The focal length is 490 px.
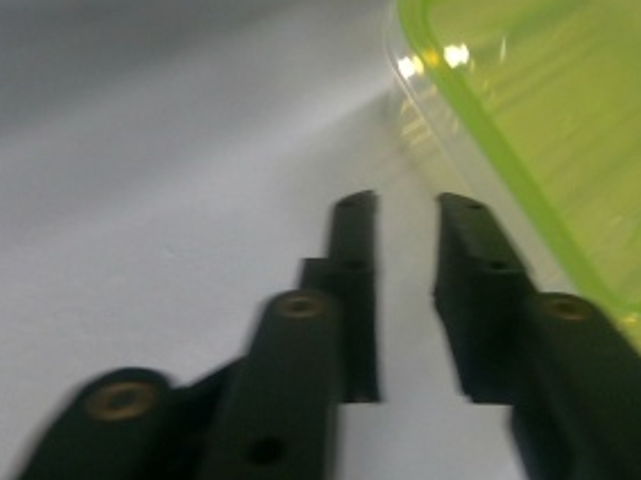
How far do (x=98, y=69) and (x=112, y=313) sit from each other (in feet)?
0.222

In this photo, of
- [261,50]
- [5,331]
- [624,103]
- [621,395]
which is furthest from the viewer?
[624,103]

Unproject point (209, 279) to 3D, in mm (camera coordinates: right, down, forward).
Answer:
(-29, 11, 135)

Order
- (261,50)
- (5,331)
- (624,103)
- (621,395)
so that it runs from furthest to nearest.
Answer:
(624,103) > (261,50) > (5,331) > (621,395)

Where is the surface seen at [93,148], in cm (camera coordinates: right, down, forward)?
(-5.9, -2.4, 13.6)

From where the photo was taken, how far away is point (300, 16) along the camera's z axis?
0.528 ft

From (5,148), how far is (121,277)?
1.70 inches

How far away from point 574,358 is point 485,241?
29 millimetres

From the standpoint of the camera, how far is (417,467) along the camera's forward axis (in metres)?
0.134

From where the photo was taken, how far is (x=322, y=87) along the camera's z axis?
15.7cm

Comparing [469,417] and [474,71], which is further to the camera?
[474,71]

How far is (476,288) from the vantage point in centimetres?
7.9

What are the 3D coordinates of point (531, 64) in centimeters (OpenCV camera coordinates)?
(8.0, -6.7, 17.9)

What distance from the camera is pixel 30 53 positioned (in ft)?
0.455

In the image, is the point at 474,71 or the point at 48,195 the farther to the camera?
the point at 474,71

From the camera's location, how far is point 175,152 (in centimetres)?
14.1

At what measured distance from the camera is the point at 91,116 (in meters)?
0.138

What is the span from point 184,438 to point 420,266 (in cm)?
9.9

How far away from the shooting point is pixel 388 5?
170 mm

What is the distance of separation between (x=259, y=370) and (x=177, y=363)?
0.069m

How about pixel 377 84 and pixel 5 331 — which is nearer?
pixel 5 331

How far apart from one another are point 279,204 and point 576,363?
98 mm

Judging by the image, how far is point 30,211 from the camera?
0.424ft
